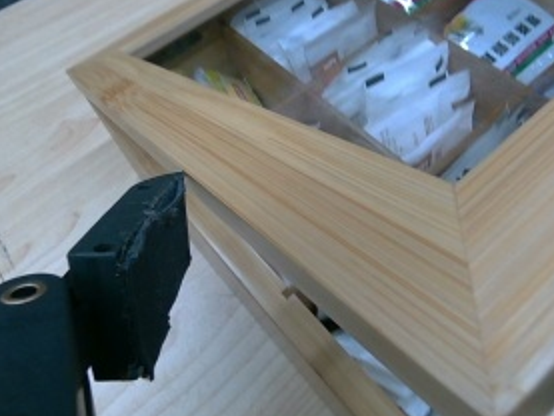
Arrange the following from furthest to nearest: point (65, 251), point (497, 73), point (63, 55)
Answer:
point (63, 55) → point (65, 251) → point (497, 73)

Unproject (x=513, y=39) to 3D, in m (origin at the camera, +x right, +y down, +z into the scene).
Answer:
(0.118, -0.085, 0.213)

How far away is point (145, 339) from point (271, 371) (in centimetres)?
14.3

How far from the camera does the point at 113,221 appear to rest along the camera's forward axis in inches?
3.35

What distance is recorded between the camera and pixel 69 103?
0.32 meters

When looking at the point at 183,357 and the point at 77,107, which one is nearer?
the point at 183,357

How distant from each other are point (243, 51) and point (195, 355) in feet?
0.52

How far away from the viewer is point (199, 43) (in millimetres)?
233

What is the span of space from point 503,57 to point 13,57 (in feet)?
1.18

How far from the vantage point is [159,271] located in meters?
0.09

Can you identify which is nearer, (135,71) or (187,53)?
(135,71)

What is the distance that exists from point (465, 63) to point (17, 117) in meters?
0.30

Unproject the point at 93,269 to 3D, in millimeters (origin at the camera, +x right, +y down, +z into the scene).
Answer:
(-31, 10, 74)

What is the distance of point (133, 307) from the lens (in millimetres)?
77

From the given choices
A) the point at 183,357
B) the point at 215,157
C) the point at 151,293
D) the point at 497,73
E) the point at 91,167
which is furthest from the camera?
the point at 91,167

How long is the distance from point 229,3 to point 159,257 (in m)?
0.19

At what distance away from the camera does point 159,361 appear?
0.22 meters

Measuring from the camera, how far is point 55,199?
279mm

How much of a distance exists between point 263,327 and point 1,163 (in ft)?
0.71

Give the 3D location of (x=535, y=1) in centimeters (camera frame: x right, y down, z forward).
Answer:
(13.6, -10.9, 22.4)

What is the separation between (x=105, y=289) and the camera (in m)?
0.07

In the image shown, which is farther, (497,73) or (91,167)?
(91,167)

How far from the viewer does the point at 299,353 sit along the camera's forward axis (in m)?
0.14
